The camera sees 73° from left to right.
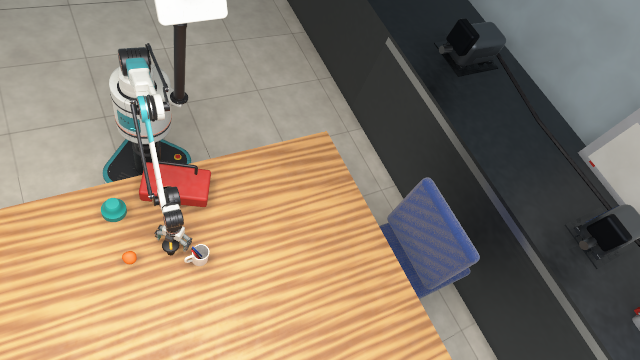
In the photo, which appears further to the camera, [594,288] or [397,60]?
[397,60]

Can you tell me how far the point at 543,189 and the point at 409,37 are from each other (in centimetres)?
142.2

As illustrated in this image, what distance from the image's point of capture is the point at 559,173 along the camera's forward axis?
2915 millimetres

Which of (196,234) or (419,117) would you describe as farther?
(419,117)

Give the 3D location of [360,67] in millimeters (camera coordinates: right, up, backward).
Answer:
(336, 933, -3599)

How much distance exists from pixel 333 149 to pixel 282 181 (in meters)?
0.405

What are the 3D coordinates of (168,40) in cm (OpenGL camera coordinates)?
(-129.3, 119.0, -370.3)

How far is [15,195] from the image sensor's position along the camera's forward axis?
107.11 inches

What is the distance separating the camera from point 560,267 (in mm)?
2511

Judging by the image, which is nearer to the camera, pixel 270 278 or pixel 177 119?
pixel 270 278

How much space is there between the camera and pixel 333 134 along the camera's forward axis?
368.4 cm

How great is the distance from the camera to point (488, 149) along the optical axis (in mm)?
2842

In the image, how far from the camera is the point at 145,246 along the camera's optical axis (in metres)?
2.011

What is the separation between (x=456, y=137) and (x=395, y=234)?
0.831 meters

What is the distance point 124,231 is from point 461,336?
7.712 ft

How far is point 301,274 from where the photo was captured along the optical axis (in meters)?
2.151

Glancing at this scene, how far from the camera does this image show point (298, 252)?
7.238 ft

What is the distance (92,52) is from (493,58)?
3107 mm

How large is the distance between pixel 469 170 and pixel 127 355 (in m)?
2.204

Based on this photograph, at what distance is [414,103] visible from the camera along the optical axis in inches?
123.46

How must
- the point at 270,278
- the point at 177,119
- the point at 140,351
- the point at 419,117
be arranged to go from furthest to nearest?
the point at 177,119 → the point at 419,117 → the point at 270,278 → the point at 140,351

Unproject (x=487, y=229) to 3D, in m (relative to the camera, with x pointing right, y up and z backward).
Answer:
(1.094, -0.323, -2.834)

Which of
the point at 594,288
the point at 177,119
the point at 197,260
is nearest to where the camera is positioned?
the point at 197,260
